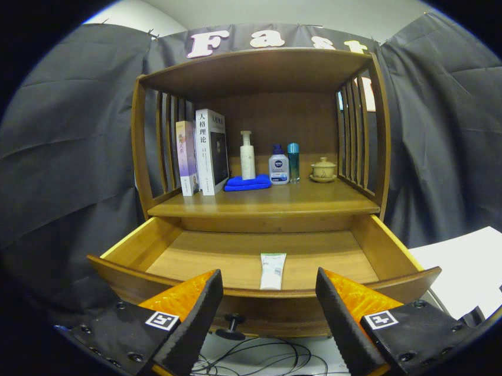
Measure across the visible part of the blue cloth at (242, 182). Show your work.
Actual size ≈ 12.5 cm
Edges: (226, 184), (270, 181)
Size in pixels = sqrt((270 - 226)^2 + (184 - 181)^2) = 44 px
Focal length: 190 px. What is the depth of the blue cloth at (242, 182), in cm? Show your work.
Distance = focal length * actual size / size in pixels = 190 * 12.5 / 44 = 54.0 cm
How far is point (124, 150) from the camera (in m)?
0.732
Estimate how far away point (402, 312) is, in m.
0.059
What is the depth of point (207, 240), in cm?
48.4
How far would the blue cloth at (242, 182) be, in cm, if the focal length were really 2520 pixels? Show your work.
Distance = focal length * actual size / size in pixels = 2520 * 12.5 / 44 = 715.9 cm
